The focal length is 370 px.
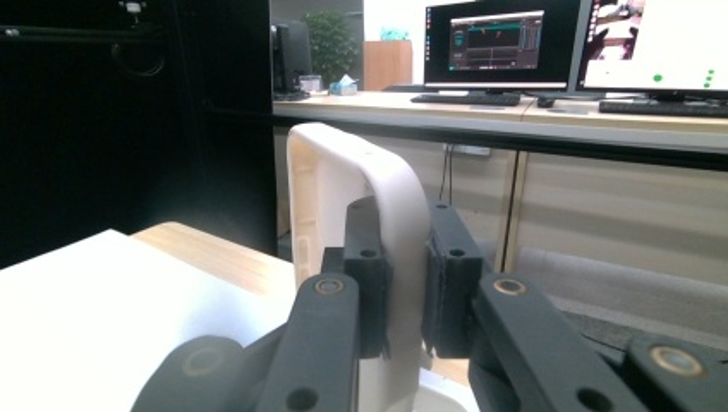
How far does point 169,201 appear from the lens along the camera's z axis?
5.294ft

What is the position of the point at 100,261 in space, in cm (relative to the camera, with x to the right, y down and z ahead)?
(-37.6, 8.2, 53.0)

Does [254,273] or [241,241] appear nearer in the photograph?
[254,273]

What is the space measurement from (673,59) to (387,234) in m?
1.589

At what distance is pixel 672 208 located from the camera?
113.0 cm

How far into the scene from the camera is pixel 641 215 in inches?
46.32

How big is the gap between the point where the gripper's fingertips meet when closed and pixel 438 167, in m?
1.365

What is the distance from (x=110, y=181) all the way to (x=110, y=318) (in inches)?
47.78

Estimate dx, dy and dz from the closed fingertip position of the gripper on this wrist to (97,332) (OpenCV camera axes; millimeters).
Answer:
(-291, 128, 280)

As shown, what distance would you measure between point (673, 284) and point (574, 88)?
0.776 m

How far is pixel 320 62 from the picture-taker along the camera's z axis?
4.567 meters

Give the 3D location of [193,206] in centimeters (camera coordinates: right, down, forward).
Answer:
(-78.0, 0.9, 170.6)

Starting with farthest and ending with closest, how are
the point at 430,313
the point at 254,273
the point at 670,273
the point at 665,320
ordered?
the point at 665,320, the point at 670,273, the point at 254,273, the point at 430,313

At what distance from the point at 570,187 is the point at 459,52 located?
2.487ft

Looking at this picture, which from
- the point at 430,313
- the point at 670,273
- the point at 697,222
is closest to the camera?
the point at 430,313

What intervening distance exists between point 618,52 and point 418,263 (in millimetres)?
1585

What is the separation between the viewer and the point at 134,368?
34.5 cm

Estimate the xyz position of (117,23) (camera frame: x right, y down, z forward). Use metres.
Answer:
(-0.870, -0.644, 1.309)

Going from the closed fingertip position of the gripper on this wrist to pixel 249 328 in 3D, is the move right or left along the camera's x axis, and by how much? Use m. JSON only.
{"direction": "left", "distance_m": 0.128}

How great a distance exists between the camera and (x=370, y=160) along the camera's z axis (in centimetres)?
10.0

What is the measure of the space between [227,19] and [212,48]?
0.435 ft

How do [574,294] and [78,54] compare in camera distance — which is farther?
[574,294]

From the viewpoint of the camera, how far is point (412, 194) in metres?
0.091

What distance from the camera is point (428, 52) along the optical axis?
1.685 metres

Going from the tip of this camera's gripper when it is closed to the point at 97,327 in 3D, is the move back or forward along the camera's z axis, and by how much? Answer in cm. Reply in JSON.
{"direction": "forward", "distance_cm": 28.7}

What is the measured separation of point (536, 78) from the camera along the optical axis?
147.7cm

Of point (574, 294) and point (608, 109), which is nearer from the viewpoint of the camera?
point (608, 109)
